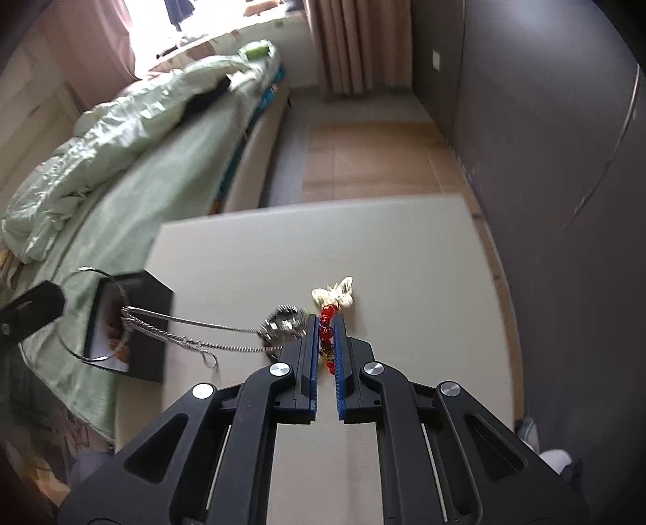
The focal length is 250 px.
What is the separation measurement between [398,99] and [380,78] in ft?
0.61

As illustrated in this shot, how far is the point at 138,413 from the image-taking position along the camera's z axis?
0.19 m

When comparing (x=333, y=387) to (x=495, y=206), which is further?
(x=495, y=206)

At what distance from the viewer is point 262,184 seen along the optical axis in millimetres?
857

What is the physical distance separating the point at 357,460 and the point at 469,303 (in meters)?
0.18

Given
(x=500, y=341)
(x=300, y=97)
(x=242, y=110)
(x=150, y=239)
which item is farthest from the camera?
(x=300, y=97)

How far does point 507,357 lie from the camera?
0.571 ft

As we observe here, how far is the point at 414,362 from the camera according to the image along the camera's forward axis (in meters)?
0.20

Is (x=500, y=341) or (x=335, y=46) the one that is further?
(x=335, y=46)

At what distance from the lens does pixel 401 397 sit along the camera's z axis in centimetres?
6.2

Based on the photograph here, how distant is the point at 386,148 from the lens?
1.04 meters

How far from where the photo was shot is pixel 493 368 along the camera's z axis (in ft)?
0.57

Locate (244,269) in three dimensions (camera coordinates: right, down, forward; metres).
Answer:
(-0.090, 0.012, 0.274)

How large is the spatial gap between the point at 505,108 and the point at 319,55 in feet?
3.68

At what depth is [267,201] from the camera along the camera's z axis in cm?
96.5

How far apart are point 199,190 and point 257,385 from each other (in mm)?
490

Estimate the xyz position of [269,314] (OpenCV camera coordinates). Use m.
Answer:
(-0.054, 0.056, 0.241)

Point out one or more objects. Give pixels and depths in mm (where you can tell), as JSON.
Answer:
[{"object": "open black box", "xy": [149, 351], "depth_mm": 202}, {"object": "gold butterfly charm", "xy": [337, 295], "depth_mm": 236}, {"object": "red beaded bracelet", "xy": [326, 323]}, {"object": "silver chain", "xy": [210, 343]}, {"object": "silver coil", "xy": [285, 323], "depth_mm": 232}, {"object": "bangle", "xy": [87, 271]}]
